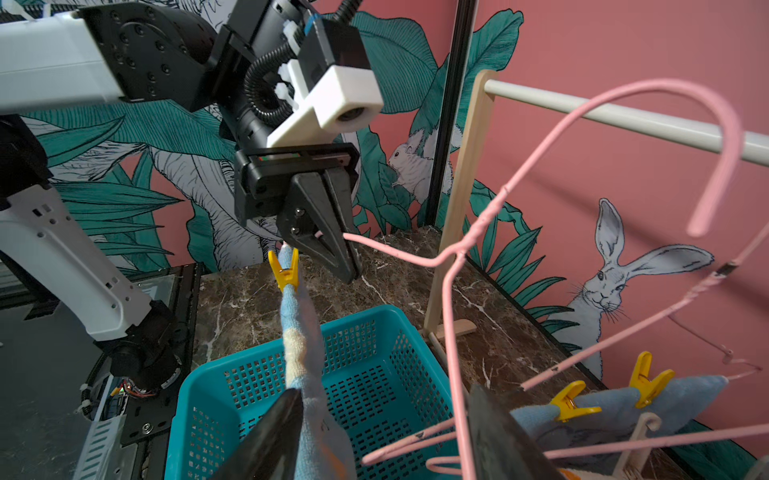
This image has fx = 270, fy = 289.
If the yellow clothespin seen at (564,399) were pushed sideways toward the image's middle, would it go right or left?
Left.
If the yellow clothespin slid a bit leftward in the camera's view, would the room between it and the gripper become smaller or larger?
Smaller.
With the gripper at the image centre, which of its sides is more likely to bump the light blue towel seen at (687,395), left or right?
Right.
